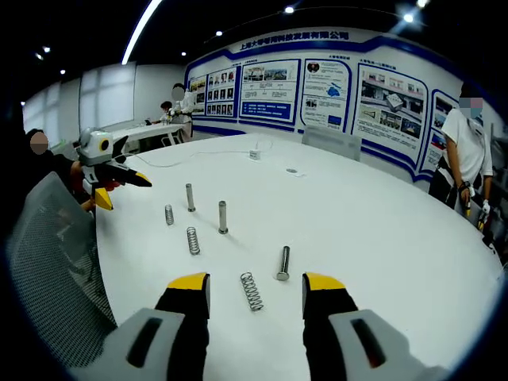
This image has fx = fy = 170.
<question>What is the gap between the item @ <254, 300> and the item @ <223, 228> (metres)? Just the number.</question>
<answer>0.09</answer>
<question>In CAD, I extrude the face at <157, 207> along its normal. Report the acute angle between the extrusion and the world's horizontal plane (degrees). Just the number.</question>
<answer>90</answer>
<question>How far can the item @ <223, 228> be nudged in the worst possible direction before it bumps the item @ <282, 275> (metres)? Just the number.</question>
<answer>0.10</answer>
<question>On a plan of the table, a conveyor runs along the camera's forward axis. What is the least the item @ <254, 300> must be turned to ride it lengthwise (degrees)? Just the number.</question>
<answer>20</answer>
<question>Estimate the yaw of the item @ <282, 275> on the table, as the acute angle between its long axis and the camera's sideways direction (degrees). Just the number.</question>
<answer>81</answer>
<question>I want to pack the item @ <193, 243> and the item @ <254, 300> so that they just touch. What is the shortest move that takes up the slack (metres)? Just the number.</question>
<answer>0.07</answer>
